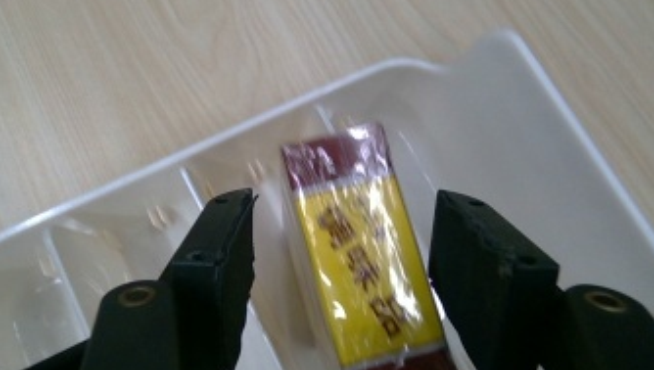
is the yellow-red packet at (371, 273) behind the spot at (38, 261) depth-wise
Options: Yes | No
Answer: No
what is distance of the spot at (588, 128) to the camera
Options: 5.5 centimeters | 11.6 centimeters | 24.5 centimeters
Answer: 24.5 centimeters
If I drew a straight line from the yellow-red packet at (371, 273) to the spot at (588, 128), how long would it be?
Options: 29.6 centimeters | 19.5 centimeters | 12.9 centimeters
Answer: 19.5 centimeters
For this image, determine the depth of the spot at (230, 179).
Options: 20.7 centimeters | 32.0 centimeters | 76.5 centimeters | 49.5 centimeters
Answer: 20.7 centimeters
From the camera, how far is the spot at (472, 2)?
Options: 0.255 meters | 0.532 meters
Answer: 0.255 meters
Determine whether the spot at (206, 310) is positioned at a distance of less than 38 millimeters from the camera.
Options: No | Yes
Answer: No
